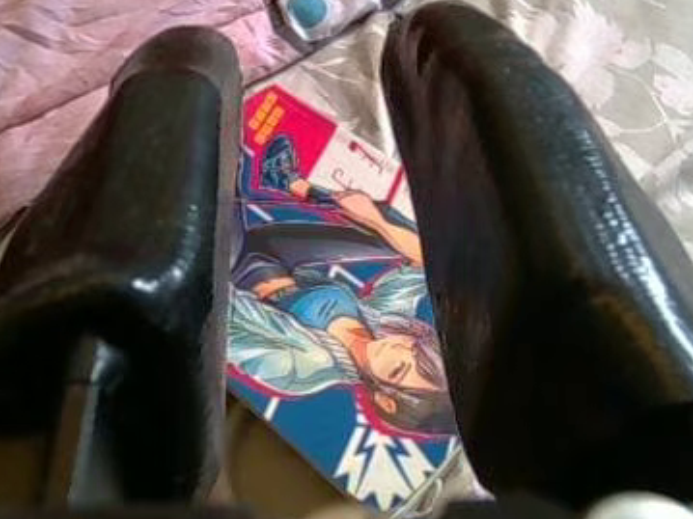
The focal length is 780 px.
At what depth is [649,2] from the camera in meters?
0.534

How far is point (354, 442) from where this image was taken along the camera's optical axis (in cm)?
32.1

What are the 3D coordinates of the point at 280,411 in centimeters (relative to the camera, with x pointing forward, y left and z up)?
(32.9, 2.8, -6.3)

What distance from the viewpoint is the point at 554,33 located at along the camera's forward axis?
1.670 ft

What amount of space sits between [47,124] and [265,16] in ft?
0.507

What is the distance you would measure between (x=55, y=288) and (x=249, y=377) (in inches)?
10.65

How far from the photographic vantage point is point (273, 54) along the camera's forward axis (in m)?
0.473

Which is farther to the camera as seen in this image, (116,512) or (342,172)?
(342,172)

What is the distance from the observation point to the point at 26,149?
16.29 inches

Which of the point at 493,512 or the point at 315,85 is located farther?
the point at 315,85

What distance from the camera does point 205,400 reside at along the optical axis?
0.085m

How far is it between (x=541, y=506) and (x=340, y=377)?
0.278m

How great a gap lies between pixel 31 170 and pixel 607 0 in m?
0.399

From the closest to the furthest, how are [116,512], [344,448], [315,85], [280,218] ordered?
[116,512], [344,448], [280,218], [315,85]

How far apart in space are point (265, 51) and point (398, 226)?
0.524 feet

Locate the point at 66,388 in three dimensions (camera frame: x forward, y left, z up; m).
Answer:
(0.072, 0.026, -0.012)

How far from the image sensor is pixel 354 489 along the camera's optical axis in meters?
0.309

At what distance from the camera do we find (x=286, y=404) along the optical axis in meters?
0.331

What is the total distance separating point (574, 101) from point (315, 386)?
268mm

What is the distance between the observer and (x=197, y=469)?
0.089m

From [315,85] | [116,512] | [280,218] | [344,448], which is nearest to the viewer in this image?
[116,512]

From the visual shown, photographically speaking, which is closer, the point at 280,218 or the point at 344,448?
the point at 344,448

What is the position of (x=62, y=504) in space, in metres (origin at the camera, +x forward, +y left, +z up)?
(0.063, 0.023, -0.020)
